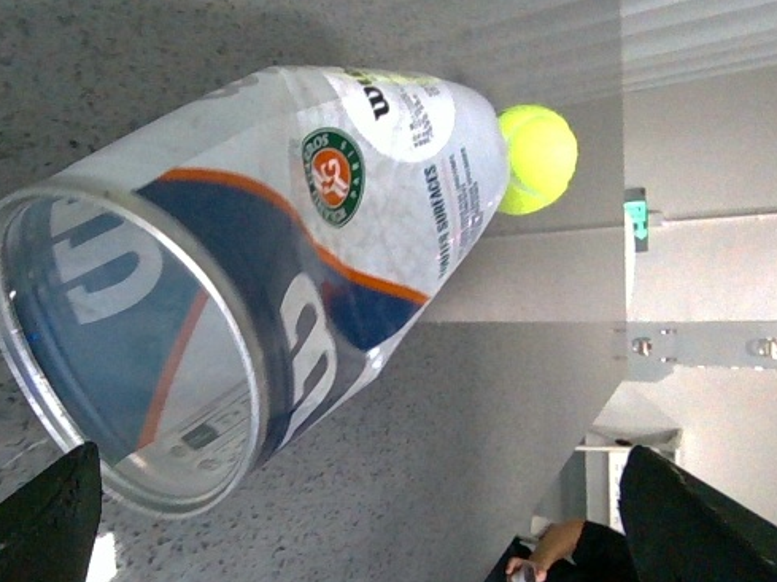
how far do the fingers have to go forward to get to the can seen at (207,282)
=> 24 mm forward.
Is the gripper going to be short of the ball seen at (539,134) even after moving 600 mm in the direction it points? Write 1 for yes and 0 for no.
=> 0
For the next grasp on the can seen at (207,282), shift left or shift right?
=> Left.
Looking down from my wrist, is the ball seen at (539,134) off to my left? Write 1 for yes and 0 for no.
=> 0
